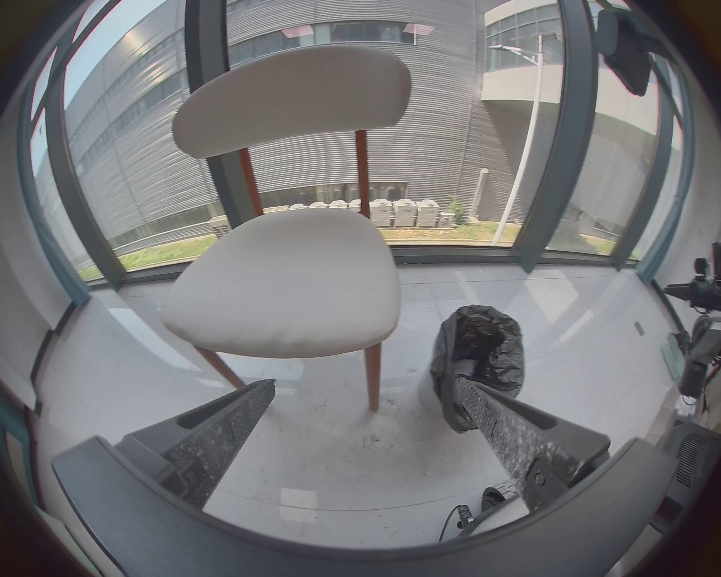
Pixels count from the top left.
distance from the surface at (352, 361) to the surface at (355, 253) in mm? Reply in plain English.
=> The distance is about 441 mm.
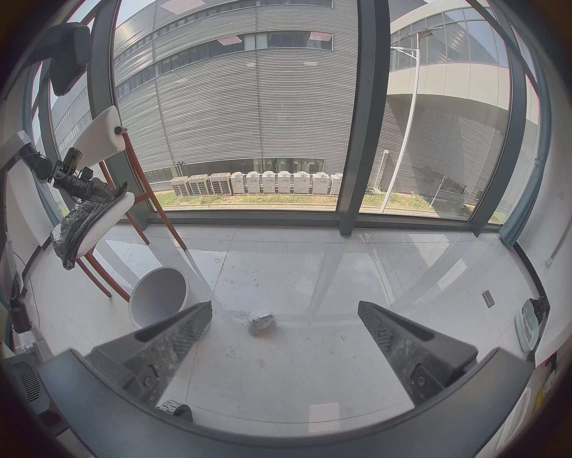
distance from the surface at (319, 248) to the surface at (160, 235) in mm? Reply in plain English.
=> The distance is about 1063 mm.
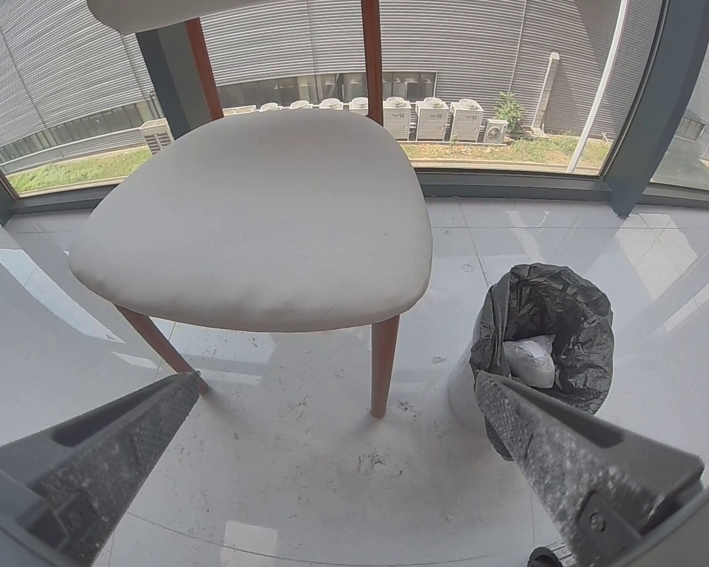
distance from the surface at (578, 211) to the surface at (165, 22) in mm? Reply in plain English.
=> The distance is about 1247 mm.
